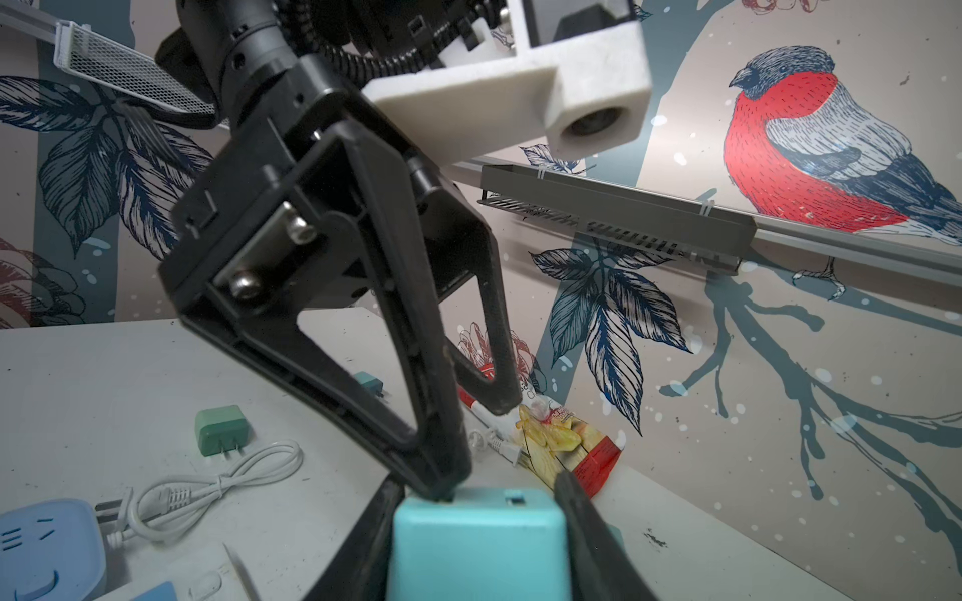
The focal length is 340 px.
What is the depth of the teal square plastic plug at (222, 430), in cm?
36.4
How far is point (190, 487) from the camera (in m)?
0.31
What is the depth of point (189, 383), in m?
0.45
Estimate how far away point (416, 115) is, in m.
0.11
